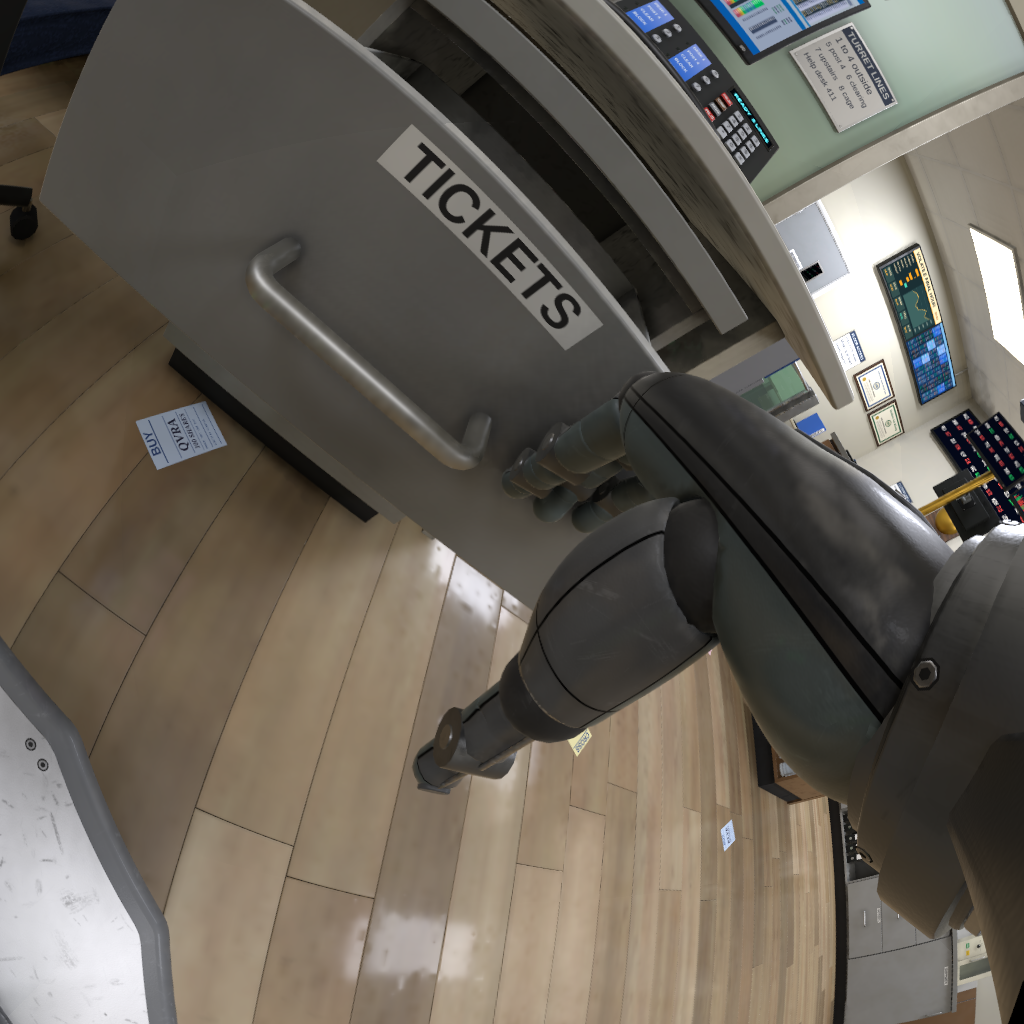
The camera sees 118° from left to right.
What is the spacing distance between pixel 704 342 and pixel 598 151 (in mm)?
373

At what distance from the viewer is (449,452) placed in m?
0.199

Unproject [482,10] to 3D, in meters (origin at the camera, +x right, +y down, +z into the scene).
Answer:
(-0.024, -0.404, 0.254)

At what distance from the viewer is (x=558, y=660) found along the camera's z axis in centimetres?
10.0

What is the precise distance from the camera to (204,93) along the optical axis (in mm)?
124

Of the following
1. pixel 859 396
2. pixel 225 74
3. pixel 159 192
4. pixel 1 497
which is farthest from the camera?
pixel 859 396

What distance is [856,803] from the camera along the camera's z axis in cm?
5.0

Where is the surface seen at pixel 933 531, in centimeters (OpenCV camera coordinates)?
(7.2, 0.3, 6.4)

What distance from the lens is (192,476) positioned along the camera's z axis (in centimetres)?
61.7

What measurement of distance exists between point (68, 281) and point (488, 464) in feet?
2.719

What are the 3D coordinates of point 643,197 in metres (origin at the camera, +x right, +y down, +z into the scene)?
(0.114, -0.273, 0.362)

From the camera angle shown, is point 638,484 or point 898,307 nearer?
point 638,484

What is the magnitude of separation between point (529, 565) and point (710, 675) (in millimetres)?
1774

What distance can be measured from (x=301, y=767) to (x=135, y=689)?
24.2cm

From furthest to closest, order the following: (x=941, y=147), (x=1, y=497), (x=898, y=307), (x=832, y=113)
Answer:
(x=898, y=307) → (x=941, y=147) → (x=832, y=113) → (x=1, y=497)

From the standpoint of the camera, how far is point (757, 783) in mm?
1768

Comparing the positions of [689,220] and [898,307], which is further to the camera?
[898,307]

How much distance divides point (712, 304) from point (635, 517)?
421 mm

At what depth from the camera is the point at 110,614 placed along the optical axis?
454 mm

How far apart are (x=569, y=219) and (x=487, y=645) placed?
0.752 metres

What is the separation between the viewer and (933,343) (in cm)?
373.8

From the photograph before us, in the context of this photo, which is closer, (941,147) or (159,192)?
(159,192)

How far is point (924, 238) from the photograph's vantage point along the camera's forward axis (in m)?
3.091
